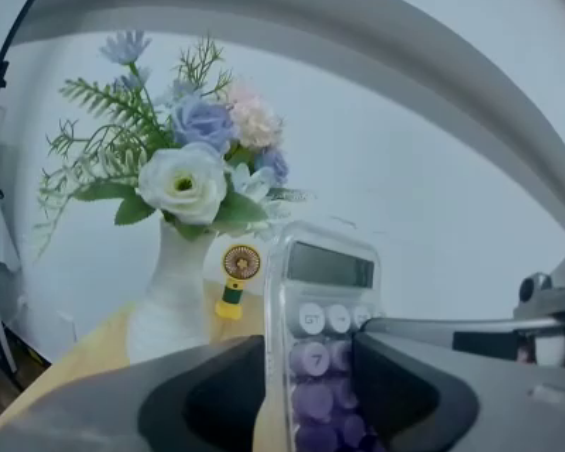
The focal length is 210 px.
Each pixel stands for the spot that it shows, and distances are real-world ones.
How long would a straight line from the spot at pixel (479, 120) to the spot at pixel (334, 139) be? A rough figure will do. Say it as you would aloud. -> forty-eight centimetres
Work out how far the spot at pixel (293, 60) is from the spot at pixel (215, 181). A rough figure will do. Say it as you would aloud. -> forty-nine centimetres
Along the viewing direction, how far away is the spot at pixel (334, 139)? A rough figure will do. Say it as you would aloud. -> forty-six centimetres
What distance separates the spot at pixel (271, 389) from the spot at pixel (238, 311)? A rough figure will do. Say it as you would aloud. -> thirty-four centimetres
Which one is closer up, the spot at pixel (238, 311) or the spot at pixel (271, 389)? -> the spot at pixel (271, 389)
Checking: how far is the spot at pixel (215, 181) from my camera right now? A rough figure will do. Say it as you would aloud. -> eleven centimetres
